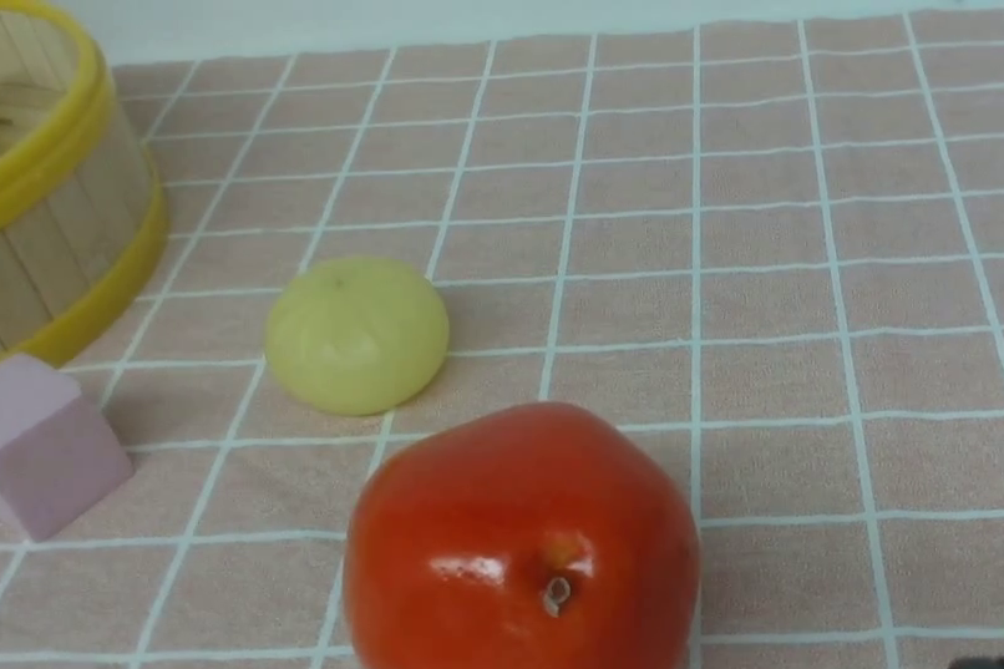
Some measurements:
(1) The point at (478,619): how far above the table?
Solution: about 6.2 cm
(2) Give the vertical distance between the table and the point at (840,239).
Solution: about 0.0 cm
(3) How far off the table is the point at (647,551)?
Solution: about 6.0 cm
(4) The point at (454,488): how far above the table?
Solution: about 7.4 cm
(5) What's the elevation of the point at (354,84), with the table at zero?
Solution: about 0.0 cm
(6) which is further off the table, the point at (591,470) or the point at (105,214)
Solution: the point at (591,470)
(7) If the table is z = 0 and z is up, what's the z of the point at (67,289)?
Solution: about 2.2 cm
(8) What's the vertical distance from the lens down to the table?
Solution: about 23.6 cm
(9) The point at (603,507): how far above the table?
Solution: about 7.1 cm
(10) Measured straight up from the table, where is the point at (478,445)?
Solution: about 7.1 cm
